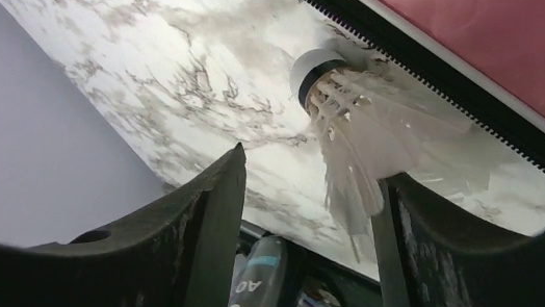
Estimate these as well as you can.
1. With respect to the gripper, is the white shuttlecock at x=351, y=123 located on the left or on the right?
Right.
